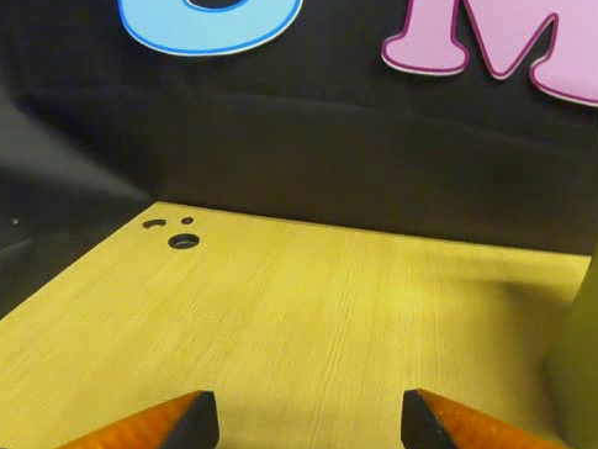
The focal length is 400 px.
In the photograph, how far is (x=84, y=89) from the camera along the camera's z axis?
1.873 feet

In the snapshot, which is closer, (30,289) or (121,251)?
(121,251)

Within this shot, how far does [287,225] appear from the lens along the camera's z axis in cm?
73.7

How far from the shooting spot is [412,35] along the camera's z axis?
0.45 metres

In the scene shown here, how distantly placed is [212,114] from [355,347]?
43.5 centimetres

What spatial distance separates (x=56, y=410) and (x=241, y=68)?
0.54 m

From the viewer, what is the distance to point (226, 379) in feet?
1.27

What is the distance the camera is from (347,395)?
374 millimetres

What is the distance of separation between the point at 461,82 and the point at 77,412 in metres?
0.65

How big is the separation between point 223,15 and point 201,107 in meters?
0.17

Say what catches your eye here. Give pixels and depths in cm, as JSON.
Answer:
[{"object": "counter", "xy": [281, 323], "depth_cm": 47.9}]

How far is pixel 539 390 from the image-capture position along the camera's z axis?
0.36m

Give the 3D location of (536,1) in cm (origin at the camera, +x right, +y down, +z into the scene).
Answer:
(31.9, -34.3, 38.1)

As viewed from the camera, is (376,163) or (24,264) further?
(24,264)

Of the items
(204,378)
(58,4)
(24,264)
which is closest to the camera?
(204,378)

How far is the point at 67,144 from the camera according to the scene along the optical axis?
25.32 inches

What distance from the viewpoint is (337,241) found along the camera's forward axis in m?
0.69

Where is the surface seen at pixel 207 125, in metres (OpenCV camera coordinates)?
(-0.145, -0.179, 0.598)
